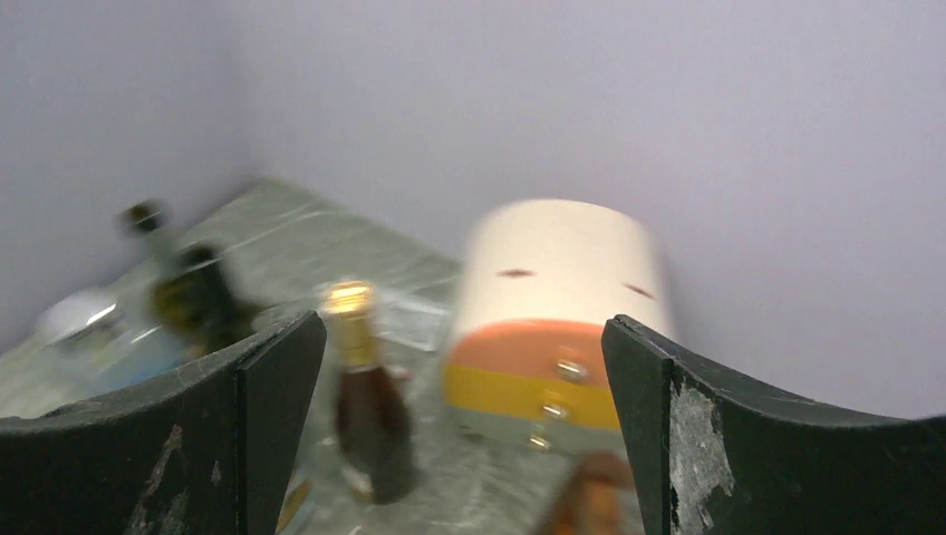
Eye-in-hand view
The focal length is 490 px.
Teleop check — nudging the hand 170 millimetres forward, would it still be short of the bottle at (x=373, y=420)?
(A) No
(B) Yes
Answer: A
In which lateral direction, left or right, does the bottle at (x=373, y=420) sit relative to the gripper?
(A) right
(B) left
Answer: B
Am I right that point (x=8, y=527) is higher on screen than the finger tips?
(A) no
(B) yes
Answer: A
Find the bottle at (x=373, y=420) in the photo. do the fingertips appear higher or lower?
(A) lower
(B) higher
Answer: B
